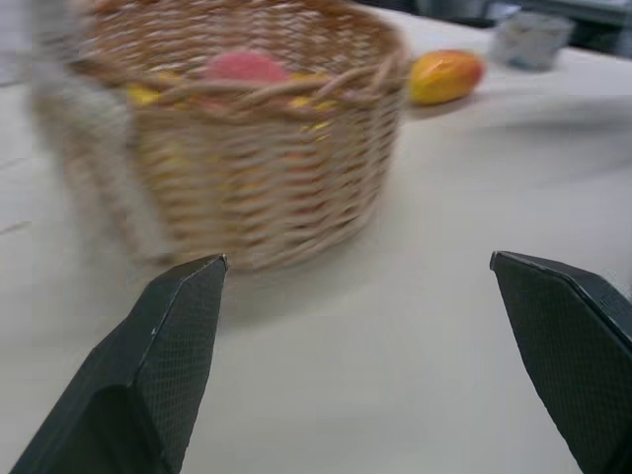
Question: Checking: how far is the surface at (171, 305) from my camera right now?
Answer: 6.8 centimeters from the camera.

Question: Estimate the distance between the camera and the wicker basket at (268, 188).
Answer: It's roughly 17.1 centimeters from the lens.

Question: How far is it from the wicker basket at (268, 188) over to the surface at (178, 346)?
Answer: I'd say 11.1 centimeters.

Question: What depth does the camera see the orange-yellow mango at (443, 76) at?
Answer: About 39.9 centimeters from the camera.

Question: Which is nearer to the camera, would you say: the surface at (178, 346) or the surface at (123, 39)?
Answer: The surface at (178, 346) is in front.

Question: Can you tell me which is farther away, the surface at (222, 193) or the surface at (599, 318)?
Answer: Probably the surface at (222, 193).

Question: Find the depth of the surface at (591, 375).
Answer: Approximately 6.6 centimeters.

